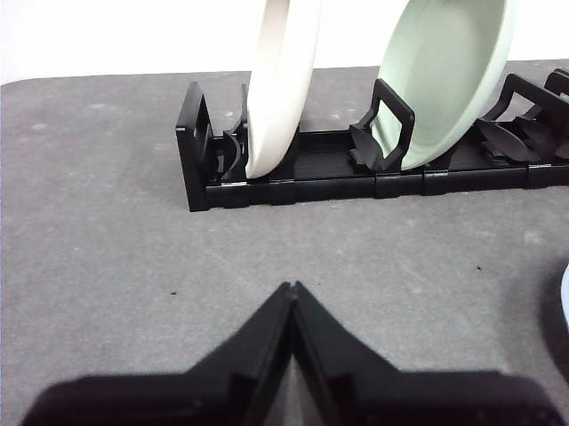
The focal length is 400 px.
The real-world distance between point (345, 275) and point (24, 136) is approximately 17.1 inches.
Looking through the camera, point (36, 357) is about 9.4 inches away.
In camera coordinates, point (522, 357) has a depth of 9.3 inches.
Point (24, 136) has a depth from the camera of 19.3 inches.
